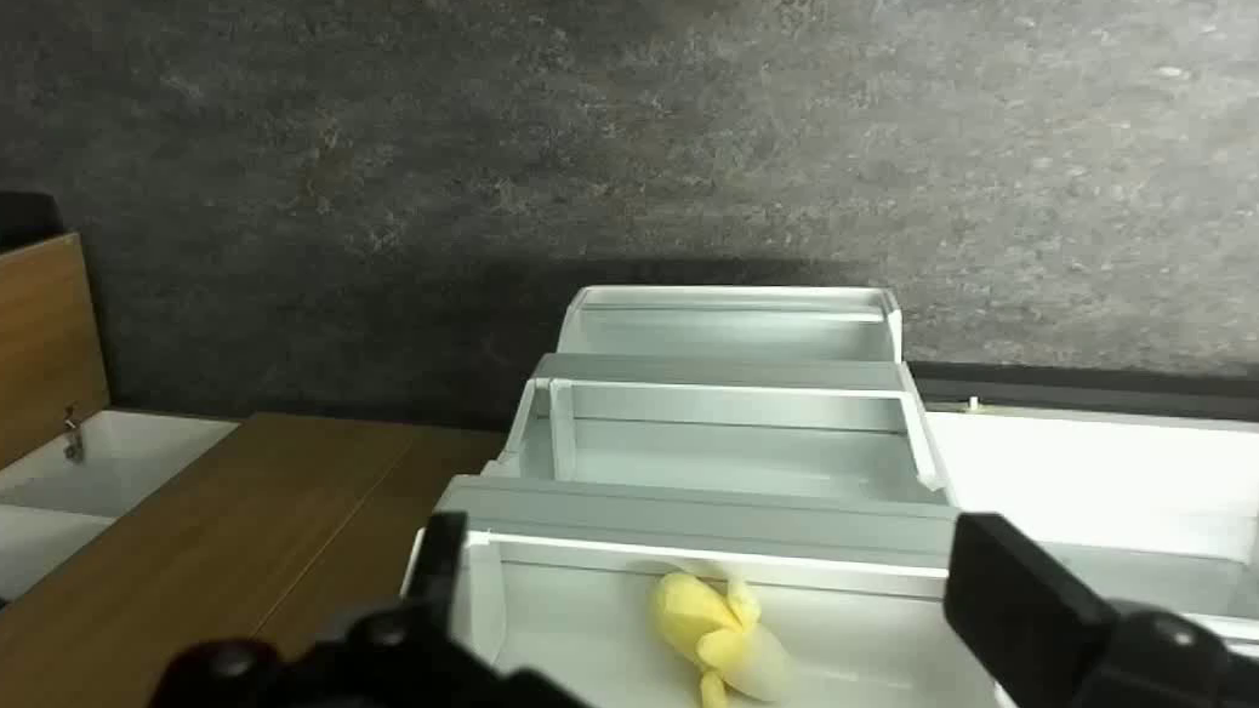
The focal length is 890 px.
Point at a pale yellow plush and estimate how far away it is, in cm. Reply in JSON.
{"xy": [708, 624], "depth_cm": 68.4}
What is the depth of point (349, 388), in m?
1.83
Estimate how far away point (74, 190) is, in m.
1.79
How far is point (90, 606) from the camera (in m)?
1.21
